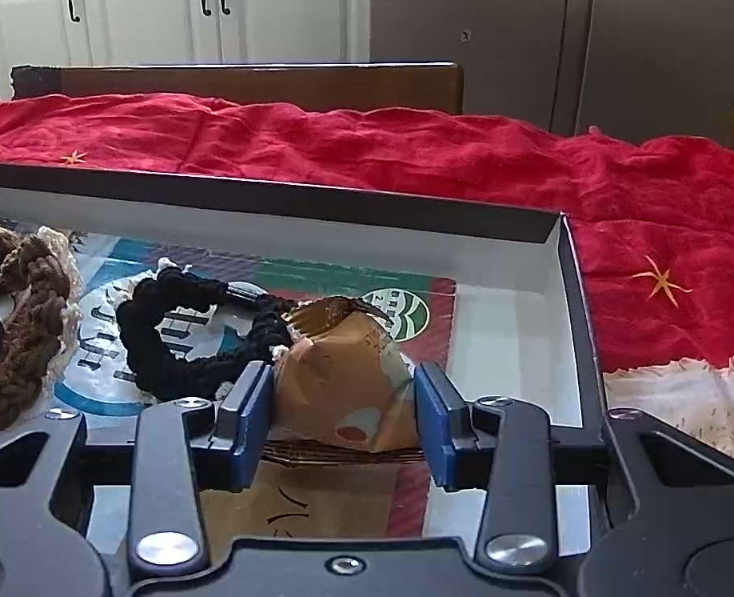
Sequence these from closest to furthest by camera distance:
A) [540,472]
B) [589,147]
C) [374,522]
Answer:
[540,472]
[374,522]
[589,147]

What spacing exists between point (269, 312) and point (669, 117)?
1.20 m

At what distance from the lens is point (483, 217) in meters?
0.24

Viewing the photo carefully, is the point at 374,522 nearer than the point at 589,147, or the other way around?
the point at 374,522

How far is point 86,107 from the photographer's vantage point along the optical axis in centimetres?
40.4

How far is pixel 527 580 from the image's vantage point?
0.06 m

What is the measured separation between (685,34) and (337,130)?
101.9 centimetres

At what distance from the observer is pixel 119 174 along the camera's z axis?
25.8 cm

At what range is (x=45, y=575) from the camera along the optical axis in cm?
4.9

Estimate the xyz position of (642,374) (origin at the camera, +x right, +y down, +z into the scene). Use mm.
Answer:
(105, 31, 211)

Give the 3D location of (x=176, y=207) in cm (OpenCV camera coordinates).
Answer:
(-8.6, -4.0, 25.8)

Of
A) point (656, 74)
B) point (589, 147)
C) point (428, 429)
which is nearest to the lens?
point (428, 429)

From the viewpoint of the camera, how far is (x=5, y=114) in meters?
0.40

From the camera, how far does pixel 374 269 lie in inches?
9.82

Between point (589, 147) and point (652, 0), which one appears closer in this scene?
point (589, 147)

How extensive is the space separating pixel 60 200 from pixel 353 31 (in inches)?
53.29

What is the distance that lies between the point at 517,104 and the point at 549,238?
3.360 feet

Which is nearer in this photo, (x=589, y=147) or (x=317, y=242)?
(x=317, y=242)

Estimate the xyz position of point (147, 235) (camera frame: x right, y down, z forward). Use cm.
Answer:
(-10.2, -2.8, 26.4)

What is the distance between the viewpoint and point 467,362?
21.2 centimetres

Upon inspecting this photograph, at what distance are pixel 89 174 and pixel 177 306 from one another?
0.344 feet

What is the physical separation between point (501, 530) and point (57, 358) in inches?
6.18

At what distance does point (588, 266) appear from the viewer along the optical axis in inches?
10.42
